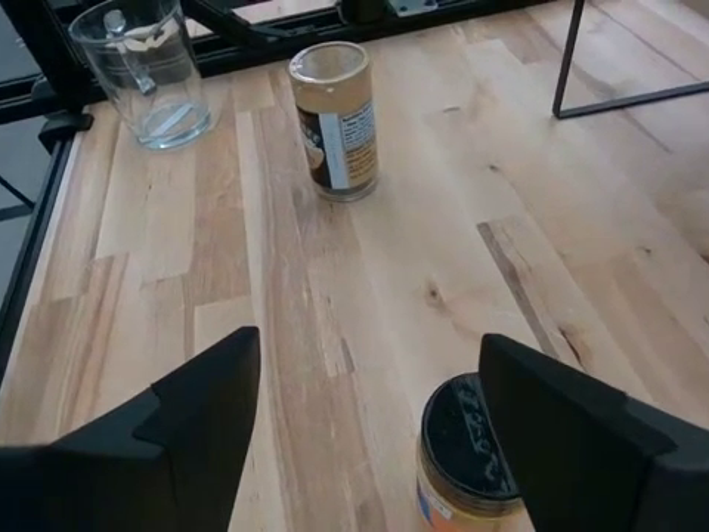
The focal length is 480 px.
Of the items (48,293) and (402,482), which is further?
(48,293)

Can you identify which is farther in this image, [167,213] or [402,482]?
[167,213]

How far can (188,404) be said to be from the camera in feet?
0.222

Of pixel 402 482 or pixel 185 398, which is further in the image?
pixel 402 482

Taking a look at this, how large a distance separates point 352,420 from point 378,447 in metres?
0.022

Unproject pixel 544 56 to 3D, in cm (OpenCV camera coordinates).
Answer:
(20.2, -22.4, 52.4)

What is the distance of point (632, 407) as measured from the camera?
0.073 meters

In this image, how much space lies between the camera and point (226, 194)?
0.431 meters

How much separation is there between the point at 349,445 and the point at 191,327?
145mm

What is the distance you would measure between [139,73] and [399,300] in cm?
31.6

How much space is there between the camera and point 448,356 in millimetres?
307

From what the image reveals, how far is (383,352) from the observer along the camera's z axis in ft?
1.028

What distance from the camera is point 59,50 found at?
519 mm

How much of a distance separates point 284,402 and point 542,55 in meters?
0.457

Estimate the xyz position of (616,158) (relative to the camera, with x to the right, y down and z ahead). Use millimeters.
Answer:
(217, -89, 409)

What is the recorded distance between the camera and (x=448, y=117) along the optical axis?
470 millimetres

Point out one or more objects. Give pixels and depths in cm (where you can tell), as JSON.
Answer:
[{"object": "clear glass bowl", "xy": [139, 74]}, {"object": "tan-lidded jar", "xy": [337, 120], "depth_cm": 34.6}, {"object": "black-lidded orange jar", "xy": [471, 472], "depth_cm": 15.8}]

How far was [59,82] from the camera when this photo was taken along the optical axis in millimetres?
540
